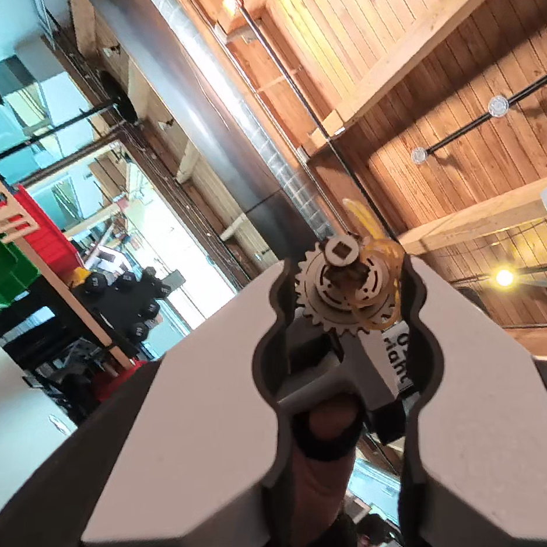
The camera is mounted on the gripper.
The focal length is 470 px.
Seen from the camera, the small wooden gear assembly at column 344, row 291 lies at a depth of 14cm.
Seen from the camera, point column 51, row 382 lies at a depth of 477cm.
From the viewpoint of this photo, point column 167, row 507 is 7cm away.
